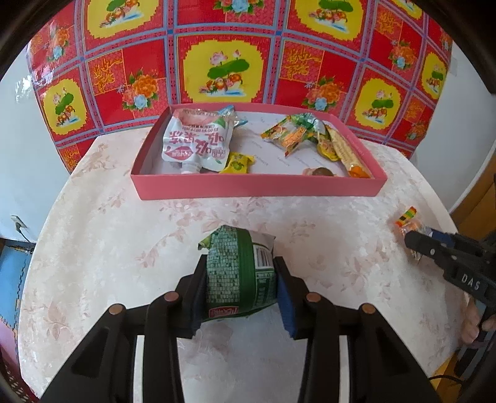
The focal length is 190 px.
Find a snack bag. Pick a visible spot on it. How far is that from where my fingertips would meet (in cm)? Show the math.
Where the fingertips would meet: at (240, 260), depth ≈ 13.1 cm
Snack bag: at (239, 273), depth ≈ 9.6 cm
Forward = object depth − fingertip depth = 9.6 − 13.1 = -3.5 cm
Right of the fingertips ≈ 0.0 cm
Down from the fingertips ≈ -0.2 cm
Straight-line distance = √(forward² + right² + down²) = √((-3.5)² + 0.0² + (-0.2)²) = 3.5 cm
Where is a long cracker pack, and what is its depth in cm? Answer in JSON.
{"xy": [344, 152], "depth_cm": 20.3}
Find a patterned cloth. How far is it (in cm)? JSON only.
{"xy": [223, 62], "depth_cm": 20.6}
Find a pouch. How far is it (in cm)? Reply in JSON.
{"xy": [198, 143], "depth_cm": 17.4}
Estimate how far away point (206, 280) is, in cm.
9.5
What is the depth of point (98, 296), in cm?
10.8
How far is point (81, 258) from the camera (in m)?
0.12
